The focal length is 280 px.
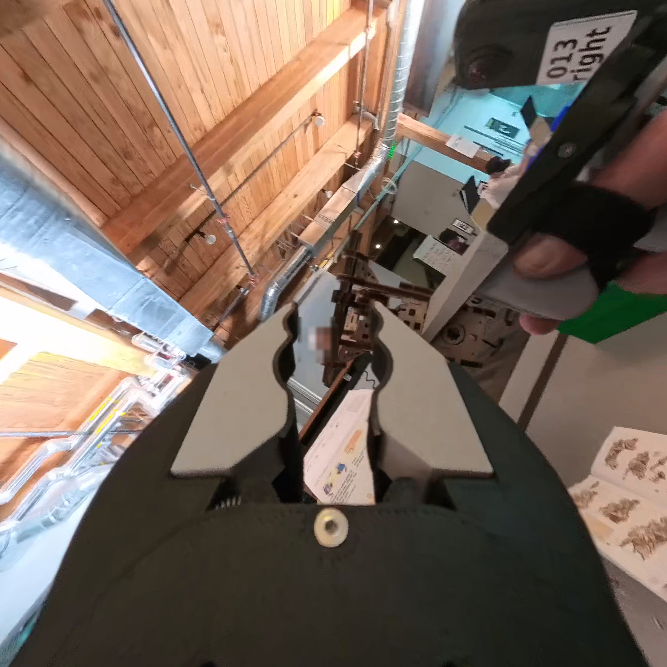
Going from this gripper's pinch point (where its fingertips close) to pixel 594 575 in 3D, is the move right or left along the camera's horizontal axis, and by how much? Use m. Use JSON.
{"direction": "right", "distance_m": 0.044}

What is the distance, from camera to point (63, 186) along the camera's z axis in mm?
1921

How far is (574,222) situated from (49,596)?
0.598 feet

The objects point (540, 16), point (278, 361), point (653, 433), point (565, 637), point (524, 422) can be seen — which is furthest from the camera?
point (524, 422)

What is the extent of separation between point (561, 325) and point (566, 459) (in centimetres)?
27.4

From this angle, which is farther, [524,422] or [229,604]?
[524,422]

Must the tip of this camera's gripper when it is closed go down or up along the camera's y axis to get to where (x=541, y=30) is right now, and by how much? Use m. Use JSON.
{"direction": "up", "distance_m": 0.128}

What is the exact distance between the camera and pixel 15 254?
121.3cm

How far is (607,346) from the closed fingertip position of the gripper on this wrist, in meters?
0.688

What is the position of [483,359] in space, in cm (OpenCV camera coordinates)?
(178.7, 31.2, 332.8)

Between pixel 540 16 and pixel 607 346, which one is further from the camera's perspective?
pixel 607 346

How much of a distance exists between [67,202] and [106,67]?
3.875 ft

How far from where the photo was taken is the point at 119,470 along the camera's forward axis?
0.062 meters

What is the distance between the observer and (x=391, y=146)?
4308 mm

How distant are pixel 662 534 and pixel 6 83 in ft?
9.380

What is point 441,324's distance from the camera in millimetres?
152

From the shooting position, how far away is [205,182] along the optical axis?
2.136 meters

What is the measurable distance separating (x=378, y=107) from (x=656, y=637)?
18.176ft

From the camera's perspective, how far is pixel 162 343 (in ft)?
8.527

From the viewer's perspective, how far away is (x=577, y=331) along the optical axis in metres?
0.597

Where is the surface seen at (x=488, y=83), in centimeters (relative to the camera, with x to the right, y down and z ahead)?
(9.2, -14.8, 16.6)

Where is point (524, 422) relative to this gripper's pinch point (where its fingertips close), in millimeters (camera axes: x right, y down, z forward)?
(454, 228, 514)

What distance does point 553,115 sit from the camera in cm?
443.6

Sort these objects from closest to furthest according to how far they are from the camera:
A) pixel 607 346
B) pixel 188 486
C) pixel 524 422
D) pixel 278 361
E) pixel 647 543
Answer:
pixel 188 486 < pixel 278 361 < pixel 647 543 < pixel 607 346 < pixel 524 422

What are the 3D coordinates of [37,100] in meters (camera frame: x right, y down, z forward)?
(-1.704, -1.341, 1.610)

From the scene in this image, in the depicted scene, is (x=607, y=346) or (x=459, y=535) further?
(x=607, y=346)

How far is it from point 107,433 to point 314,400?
274.9cm
